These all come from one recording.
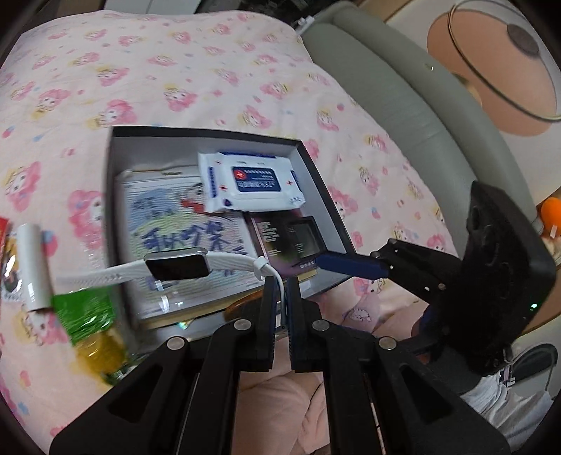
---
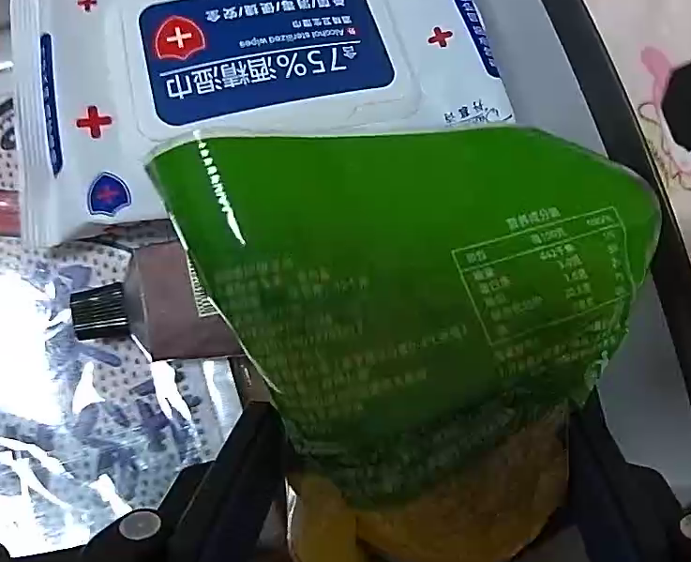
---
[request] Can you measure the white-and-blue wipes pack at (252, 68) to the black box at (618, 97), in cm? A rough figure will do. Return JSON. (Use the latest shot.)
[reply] {"result_cm": 11}
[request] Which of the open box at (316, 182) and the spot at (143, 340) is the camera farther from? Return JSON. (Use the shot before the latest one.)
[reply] {"result": "open box at (316, 182)"}
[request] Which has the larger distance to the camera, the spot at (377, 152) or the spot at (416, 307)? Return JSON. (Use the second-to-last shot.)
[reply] {"result": "spot at (377, 152)"}
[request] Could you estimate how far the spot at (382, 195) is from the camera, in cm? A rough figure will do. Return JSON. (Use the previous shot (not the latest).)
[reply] {"result_cm": 51}
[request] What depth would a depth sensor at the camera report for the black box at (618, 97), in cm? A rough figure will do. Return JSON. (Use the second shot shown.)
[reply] {"result_cm": 15}
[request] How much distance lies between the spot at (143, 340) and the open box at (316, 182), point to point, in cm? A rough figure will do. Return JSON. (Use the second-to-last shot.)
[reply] {"result_cm": 32}
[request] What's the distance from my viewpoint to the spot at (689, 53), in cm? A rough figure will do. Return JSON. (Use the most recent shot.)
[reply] {"result_cm": 25}
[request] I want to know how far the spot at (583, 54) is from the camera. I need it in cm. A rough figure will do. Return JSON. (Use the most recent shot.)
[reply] {"result_cm": 16}
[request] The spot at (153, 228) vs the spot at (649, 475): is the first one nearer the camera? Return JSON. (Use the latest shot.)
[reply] {"result": false}
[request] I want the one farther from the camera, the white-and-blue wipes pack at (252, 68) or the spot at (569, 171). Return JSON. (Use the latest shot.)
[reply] {"result": "white-and-blue wipes pack at (252, 68)"}
